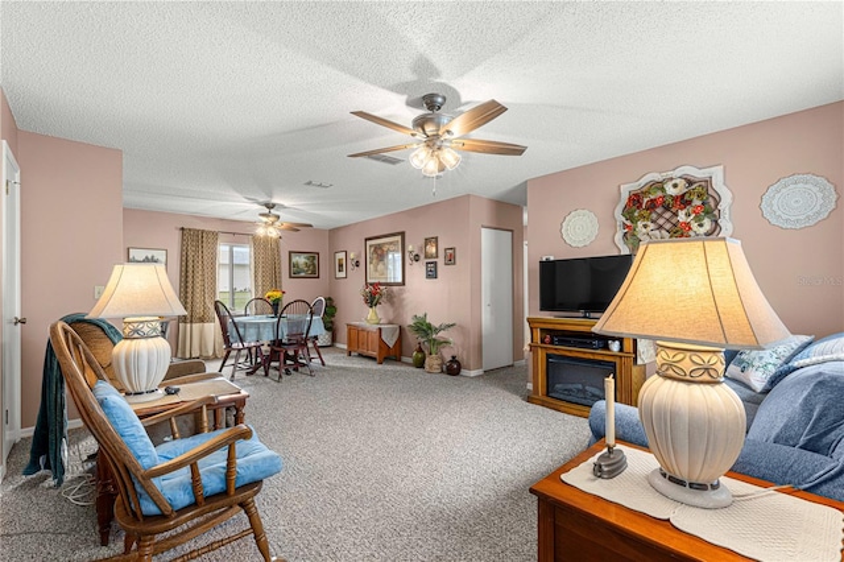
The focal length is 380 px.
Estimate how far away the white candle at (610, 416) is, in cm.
117.5
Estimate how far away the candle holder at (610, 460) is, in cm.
114.0
